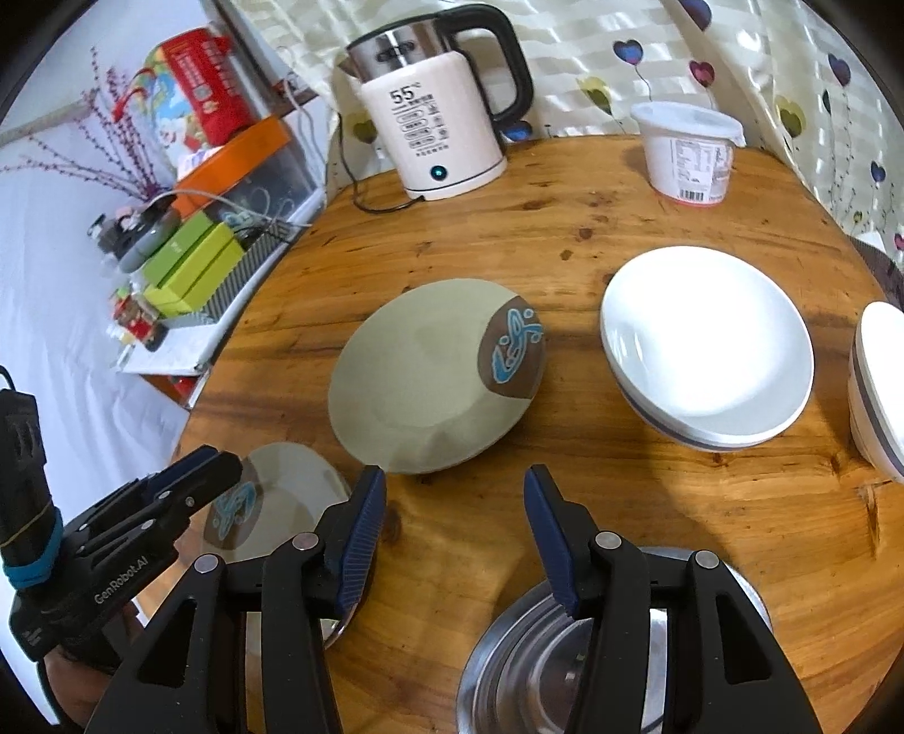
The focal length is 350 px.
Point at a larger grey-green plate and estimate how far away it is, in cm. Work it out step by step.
Position in the image: (429, 378)
Edge pixels: (339, 441), (535, 310)
Apparent size = √((535 - 339)² + (441 - 310)²) = 236 px
Actual size ≈ 14.9 cm
Distance = focal length × actual size / apparent size = 350 × 14.9 / 236 = 22.1 cm
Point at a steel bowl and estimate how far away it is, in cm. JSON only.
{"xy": [553, 670], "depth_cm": 10.8}
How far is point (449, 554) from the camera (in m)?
0.168
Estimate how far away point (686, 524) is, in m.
0.132
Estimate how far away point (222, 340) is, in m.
0.459
